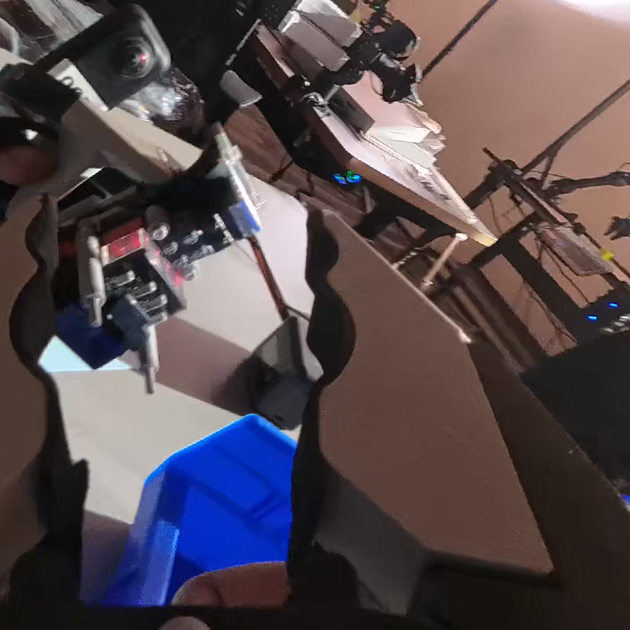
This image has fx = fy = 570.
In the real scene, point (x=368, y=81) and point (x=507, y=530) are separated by 1.909 m, point to point.
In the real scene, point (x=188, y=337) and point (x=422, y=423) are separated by 0.394 m, point to point.
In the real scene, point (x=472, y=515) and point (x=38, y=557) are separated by 0.051 m, point to point.
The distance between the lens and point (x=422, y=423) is 0.086 m.
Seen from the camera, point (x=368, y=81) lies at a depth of 1.817 m.
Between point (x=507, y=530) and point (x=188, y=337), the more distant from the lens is point (x=188, y=337).
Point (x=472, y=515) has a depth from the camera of 0.075 m.
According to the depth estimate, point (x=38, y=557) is 0.061 m from the camera.
